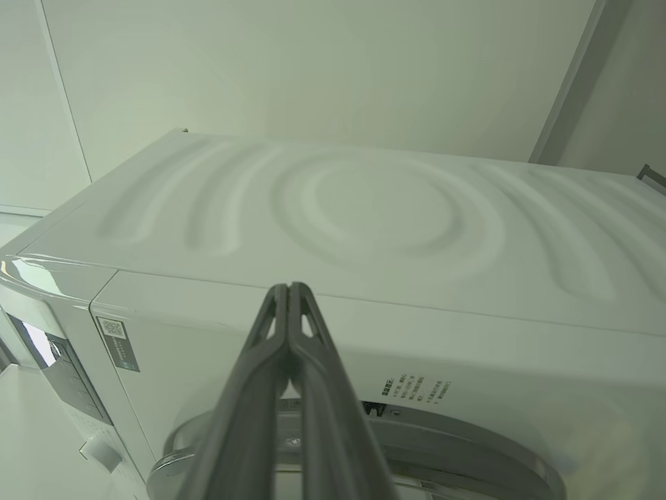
(1) Estimate the real-world distance between the spot at (463, 108) and the spot at (370, 55).
Solution: roughly 8.3 inches
(2) What is the depth value of the spot at (482, 143)?
Solution: roughly 29.4 inches
(3) Is the spot at (374, 93) more distant from the camera than 50 inches?
Solution: no
(4) Estimate how far from the lens the spot at (363, 42) is.
Solution: roughly 25.8 inches
(5) What distance separates the spot at (257, 121) from the spot at (482, 143)?
Solution: roughly 18.8 inches
(6) Give me the direct distance from the spot at (374, 93) to the spot at (363, 42).
Solution: roughly 3.7 inches
